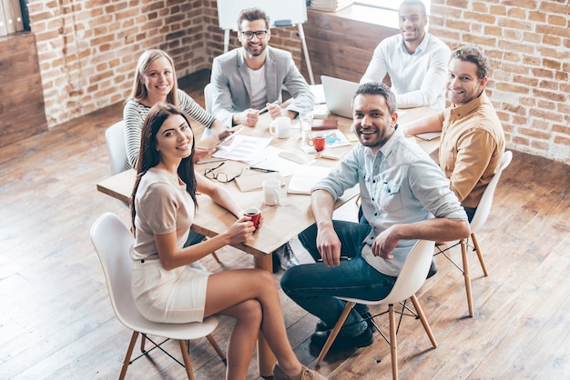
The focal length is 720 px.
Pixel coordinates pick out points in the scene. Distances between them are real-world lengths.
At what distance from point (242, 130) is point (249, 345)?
4.45ft

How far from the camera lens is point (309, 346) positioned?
3.34 metres

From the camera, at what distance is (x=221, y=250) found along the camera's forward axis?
4098 mm

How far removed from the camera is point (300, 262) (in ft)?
13.1

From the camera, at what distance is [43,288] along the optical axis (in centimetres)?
377

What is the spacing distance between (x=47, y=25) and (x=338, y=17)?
2279mm

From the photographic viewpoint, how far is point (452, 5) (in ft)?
17.1

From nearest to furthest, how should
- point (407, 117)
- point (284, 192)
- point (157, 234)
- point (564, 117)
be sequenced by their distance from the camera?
1. point (157, 234)
2. point (284, 192)
3. point (407, 117)
4. point (564, 117)

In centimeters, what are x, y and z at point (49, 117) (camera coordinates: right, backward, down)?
(-186, -567, -57)

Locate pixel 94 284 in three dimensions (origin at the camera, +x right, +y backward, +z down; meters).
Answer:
(-1.01, -3.81, 0.50)

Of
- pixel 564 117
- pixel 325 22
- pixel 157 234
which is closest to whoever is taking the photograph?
pixel 157 234

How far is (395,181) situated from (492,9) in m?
2.69

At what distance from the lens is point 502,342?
3373mm

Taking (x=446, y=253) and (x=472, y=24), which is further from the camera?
(x=472, y=24)

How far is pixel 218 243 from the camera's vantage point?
2750mm

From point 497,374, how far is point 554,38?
2.69 m

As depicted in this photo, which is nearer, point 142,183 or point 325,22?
point 142,183

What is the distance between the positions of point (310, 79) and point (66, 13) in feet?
6.57

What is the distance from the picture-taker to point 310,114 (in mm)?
3746

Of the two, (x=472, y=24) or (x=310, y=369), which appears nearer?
(x=310, y=369)

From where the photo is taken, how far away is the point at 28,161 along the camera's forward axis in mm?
5121

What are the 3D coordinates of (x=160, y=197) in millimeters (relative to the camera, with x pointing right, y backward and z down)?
(-457, -2641, 28)

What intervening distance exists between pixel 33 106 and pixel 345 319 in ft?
11.3
